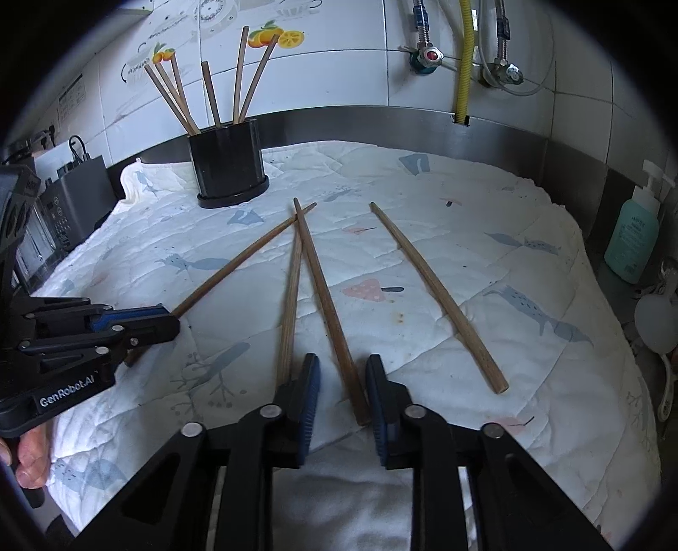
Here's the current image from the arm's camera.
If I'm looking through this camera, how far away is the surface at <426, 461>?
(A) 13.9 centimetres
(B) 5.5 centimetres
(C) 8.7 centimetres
(B)

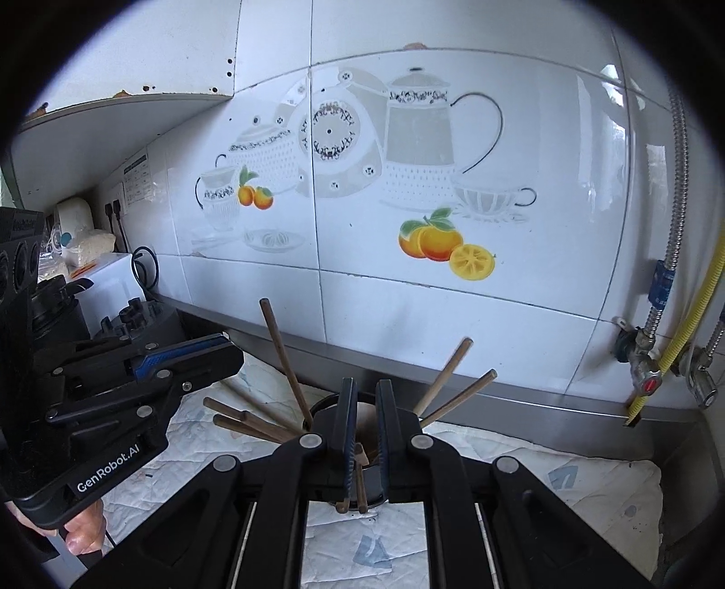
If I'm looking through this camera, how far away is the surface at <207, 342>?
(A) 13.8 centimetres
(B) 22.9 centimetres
(A)

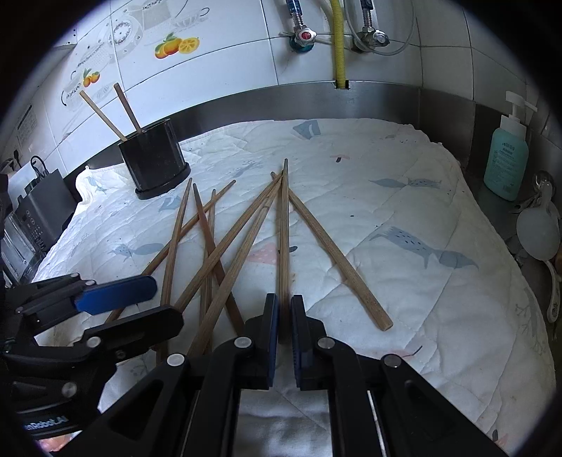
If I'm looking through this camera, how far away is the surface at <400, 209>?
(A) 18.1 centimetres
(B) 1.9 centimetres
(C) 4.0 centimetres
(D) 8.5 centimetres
(A)

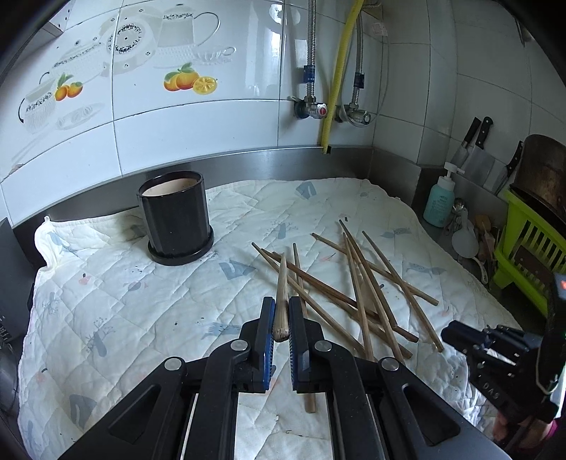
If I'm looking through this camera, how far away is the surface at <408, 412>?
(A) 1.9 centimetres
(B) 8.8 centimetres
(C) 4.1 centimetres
(C)

